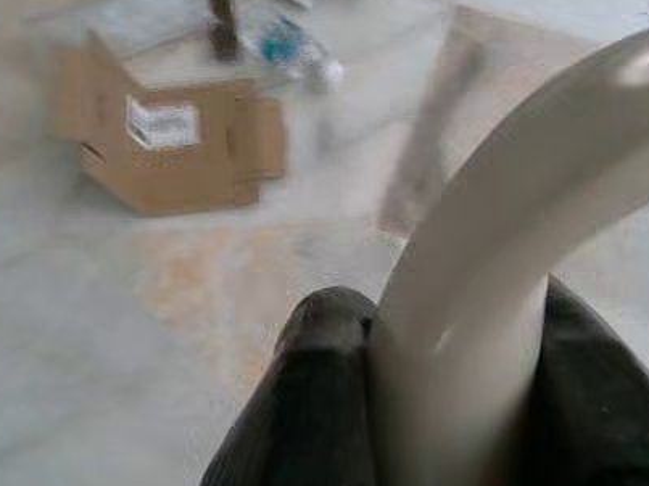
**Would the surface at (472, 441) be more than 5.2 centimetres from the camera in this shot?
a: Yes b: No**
a

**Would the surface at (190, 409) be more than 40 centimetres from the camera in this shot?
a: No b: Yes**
b

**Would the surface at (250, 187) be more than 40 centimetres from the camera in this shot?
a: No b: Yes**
b

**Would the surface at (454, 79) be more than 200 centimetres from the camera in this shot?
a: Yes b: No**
b

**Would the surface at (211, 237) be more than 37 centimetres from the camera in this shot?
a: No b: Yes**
b

